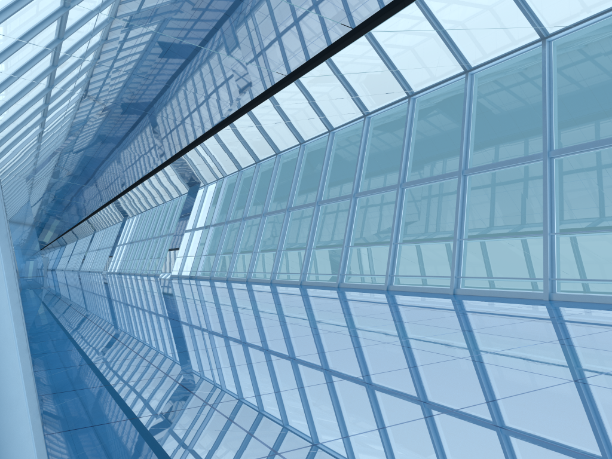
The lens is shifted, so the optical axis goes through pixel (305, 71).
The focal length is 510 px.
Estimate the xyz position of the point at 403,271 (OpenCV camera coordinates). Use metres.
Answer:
(8.15, 16.67, 42.23)

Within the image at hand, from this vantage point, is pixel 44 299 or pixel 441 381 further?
pixel 44 299

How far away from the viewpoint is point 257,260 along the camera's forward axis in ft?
116

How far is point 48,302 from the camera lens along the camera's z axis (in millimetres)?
11908

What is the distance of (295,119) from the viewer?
12.5 m

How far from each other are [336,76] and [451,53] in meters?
2.14

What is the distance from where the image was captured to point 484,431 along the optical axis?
7.72ft

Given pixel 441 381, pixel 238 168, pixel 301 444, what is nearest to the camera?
pixel 301 444

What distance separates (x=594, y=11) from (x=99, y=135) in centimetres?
1156

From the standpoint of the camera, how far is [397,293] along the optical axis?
10007 millimetres

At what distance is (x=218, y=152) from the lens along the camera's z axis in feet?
49.7

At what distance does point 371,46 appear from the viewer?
7480 millimetres

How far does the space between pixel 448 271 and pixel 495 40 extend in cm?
4171

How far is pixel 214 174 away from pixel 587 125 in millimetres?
49090

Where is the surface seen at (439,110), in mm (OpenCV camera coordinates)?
(13770, 3963, 52162)

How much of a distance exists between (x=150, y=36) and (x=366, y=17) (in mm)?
3344

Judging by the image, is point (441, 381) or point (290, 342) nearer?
point (441, 381)

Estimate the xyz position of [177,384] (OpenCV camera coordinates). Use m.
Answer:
(-0.90, 2.18, 3.52)

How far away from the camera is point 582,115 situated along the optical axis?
186 feet

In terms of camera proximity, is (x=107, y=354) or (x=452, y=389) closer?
(x=452, y=389)

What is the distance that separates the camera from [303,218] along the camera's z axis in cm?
3803

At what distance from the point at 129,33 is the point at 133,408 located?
5510 mm

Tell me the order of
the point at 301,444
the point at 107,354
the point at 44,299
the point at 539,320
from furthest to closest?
the point at 44,299, the point at 539,320, the point at 107,354, the point at 301,444
